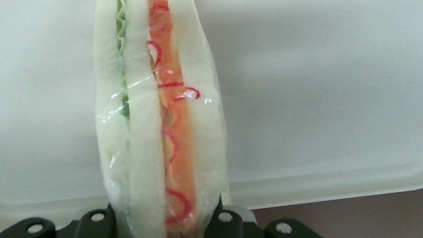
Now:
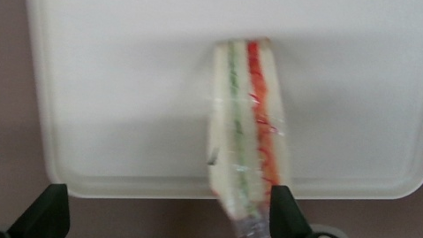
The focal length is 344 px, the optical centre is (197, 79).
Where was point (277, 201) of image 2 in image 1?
on the gripper
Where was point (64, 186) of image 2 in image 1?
on the gripper
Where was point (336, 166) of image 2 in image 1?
[341, 157]
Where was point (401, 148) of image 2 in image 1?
[421, 124]
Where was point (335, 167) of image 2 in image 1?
[339, 158]
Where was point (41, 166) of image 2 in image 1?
out of view
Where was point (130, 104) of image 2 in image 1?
[56, 107]
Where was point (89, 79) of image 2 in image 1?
out of view
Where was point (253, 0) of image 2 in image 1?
out of view
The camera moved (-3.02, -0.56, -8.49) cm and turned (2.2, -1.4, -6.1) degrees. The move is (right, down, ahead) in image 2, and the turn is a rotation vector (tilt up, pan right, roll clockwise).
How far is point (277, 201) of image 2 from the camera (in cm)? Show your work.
Same point in image 1: it moves with the camera, so can't triangulate
Depth by eye ≈ 13.4 cm
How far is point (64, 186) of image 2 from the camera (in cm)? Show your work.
Same point in image 1: it moves with the camera, so can't triangulate
Depth by eye ≈ 14.8 cm
